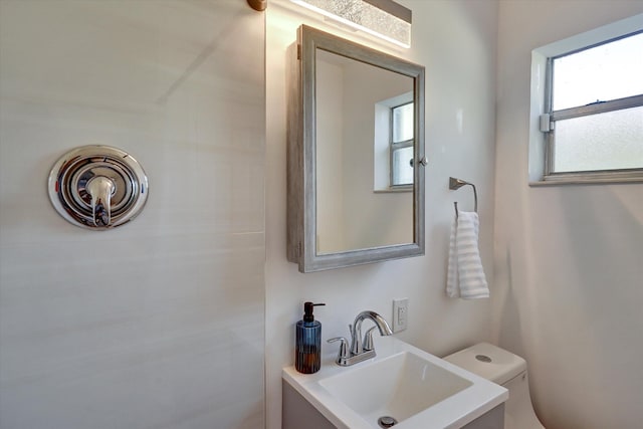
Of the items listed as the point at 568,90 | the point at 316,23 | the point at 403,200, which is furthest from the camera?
the point at 568,90

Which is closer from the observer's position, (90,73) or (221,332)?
(90,73)

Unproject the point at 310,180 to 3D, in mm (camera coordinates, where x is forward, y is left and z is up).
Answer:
(885, 29, 93)

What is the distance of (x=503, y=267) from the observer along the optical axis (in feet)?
4.96

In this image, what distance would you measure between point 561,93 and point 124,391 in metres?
1.83

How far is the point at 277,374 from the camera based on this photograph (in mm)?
935

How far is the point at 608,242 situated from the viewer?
3.93 feet

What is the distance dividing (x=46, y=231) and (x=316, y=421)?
0.73 m

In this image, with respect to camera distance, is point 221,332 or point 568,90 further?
point 568,90

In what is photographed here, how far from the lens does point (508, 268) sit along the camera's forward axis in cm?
149

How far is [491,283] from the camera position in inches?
61.0

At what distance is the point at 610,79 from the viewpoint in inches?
49.2

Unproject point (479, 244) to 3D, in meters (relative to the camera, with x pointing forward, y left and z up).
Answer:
(1.48, -0.72, -0.14)

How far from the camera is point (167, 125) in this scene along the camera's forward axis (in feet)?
2.38

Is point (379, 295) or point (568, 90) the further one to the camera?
point (568, 90)

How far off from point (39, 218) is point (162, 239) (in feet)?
0.70

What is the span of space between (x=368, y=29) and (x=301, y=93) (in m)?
0.35

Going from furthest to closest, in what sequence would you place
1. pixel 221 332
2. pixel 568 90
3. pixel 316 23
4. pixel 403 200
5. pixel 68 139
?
pixel 568 90
pixel 403 200
pixel 316 23
pixel 221 332
pixel 68 139

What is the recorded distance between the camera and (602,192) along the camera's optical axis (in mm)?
1202

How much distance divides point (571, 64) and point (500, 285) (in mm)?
998

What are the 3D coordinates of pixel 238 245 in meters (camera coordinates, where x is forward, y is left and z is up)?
(0.83, 0.21, -0.08)

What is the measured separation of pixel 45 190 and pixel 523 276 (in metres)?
1.67

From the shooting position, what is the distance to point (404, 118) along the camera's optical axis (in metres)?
1.13
